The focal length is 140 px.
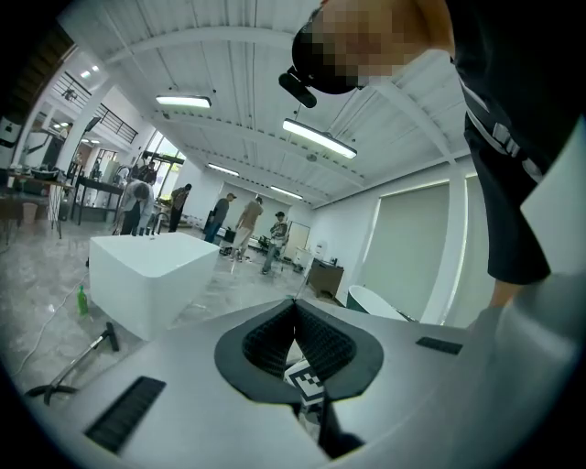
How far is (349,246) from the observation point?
10.375 feet

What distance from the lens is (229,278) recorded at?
2.363 metres

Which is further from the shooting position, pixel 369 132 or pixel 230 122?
pixel 230 122

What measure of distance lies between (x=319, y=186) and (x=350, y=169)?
1.514m

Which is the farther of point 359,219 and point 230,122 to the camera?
point 359,219

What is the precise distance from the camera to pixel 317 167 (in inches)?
124.82

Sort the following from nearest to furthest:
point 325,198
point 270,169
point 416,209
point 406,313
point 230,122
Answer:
point 406,313 → point 416,209 → point 230,122 → point 270,169 → point 325,198

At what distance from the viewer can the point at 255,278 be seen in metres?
2.839

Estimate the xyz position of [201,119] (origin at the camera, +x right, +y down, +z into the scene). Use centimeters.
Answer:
(-192.2, -241.0, 212.4)

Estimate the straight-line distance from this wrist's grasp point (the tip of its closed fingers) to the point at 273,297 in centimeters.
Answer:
244.6

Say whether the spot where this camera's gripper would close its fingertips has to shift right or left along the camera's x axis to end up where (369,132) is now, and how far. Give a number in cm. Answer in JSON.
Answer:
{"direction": "right", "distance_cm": 114.1}

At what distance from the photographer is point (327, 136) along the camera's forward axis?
1717 mm

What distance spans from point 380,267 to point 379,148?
2.105 metres

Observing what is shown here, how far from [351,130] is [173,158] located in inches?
257.58

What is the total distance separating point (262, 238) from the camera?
539.9 cm

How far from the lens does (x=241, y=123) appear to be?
2.222 m

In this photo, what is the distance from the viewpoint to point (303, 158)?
8.658 feet

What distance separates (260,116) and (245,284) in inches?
118.70

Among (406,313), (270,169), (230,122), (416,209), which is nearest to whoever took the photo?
(406,313)

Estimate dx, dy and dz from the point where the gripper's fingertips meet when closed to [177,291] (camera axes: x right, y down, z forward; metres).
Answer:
(-1.004, 0.455, 0.828)

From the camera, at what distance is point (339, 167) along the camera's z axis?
276.9 centimetres

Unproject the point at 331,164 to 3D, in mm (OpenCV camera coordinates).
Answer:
(843, -1475, 2737)

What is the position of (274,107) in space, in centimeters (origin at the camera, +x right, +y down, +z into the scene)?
(-28.7, -196.0, 171.4)

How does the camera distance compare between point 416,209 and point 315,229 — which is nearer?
point 416,209

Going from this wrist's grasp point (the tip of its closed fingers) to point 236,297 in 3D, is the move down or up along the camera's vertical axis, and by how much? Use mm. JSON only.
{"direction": "down", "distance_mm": 885}

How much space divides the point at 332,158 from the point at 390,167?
1166mm

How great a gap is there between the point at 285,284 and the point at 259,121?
342.0cm
